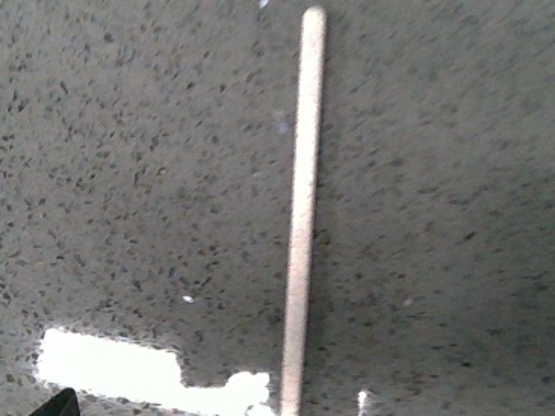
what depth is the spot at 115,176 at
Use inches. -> 7.8 inches
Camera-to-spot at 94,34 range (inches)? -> 7.9 inches
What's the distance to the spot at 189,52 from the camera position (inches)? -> 7.9 inches
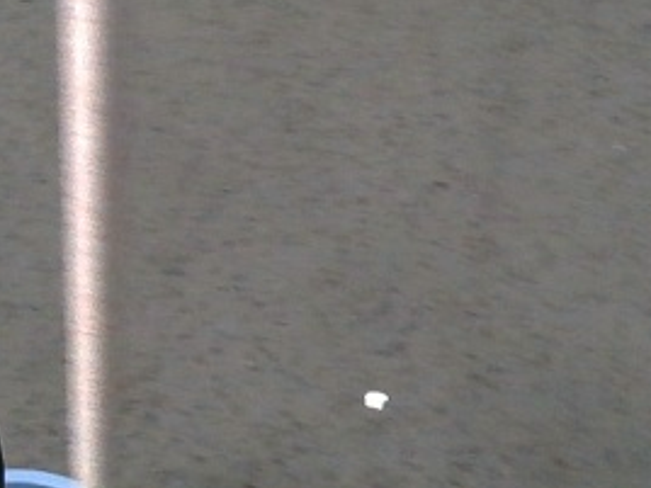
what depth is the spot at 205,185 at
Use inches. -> 14.5 inches
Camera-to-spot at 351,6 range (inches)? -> 16.4 inches
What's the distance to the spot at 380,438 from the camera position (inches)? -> 11.6 inches
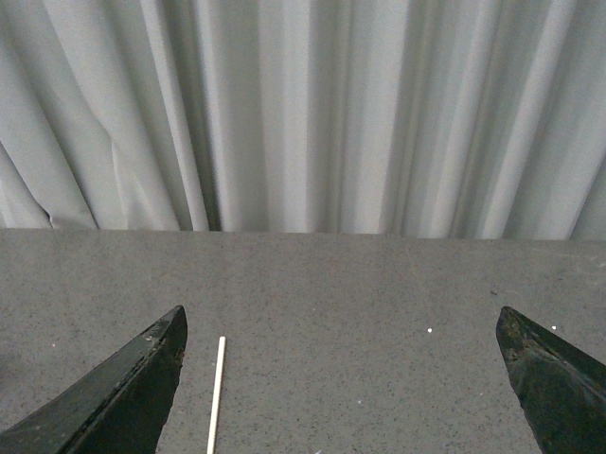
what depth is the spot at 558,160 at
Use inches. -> 25.9 inches
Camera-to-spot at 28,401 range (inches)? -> 15.5 inches
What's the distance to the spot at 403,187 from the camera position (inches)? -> 27.2 inches
